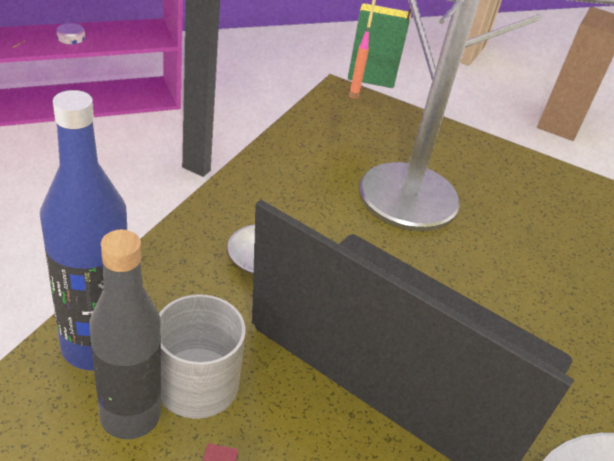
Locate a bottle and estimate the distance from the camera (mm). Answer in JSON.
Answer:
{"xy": [78, 226], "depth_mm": 592}

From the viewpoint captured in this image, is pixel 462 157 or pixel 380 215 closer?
pixel 380 215

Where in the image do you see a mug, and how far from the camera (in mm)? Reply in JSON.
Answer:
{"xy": [200, 341], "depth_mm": 745}

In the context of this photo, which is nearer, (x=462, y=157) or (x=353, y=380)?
(x=353, y=380)

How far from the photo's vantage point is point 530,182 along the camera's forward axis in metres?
1.08

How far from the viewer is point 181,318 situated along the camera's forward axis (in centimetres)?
71.1

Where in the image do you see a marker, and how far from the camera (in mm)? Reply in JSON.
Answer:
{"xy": [359, 67], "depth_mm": 882}

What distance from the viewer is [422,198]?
993 mm

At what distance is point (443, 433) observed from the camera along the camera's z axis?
678 millimetres

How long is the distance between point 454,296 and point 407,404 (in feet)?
0.68

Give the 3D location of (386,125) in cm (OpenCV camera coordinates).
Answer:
(12.9, -17.1, 114.9)

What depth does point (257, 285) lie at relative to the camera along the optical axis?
731mm

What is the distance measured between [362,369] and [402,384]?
4.6 cm

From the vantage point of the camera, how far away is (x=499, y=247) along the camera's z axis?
37.67 inches

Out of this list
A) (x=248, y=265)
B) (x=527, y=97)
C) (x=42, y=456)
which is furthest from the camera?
(x=527, y=97)

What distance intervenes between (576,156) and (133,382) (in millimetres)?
2250

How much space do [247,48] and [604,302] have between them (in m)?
2.16

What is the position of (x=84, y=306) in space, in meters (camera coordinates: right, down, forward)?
(-0.210, 0.072, 0.653)

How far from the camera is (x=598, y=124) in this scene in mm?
2716

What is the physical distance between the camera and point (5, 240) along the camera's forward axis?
1834 millimetres
